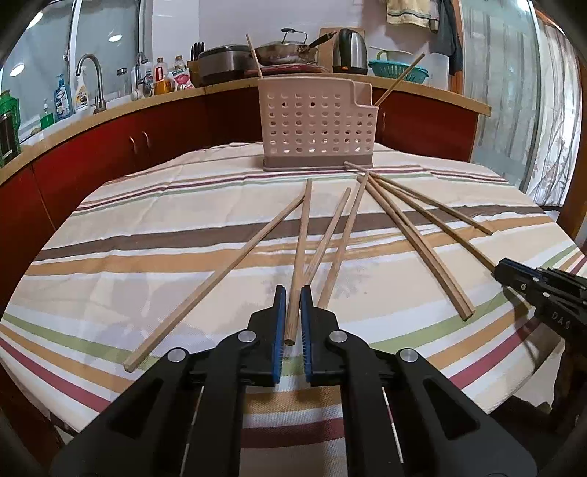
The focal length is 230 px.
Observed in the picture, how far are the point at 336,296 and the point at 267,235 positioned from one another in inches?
3.64

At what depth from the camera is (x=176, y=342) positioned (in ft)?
0.406

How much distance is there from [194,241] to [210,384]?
0.182m

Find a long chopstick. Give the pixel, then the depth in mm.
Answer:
[217, 281], 167 mm

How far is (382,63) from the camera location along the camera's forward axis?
2.381 ft

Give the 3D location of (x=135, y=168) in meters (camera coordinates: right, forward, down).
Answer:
(-0.559, 0.628, -0.242)

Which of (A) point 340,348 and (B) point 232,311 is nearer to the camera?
(A) point 340,348

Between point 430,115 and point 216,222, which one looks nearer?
point 216,222

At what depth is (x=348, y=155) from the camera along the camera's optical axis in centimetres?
34.1

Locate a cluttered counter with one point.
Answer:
(404,84)

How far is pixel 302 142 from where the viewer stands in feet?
1.055

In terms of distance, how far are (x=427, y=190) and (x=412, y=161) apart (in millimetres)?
134

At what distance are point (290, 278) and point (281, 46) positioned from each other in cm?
105.5

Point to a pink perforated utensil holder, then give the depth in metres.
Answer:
(317,127), 0.307 metres

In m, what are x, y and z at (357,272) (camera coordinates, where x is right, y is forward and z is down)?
(0.051, 0.174, 0.028)

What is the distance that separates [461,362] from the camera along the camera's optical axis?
101 mm

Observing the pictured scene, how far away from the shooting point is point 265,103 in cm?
28.1

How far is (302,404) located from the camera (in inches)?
3.79

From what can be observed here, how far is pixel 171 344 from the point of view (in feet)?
0.402

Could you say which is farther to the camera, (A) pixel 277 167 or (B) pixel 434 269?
(A) pixel 277 167

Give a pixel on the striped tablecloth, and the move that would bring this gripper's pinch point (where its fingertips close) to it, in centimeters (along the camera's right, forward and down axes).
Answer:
[147, 257], offset (-14.5, 6.0, -1.5)
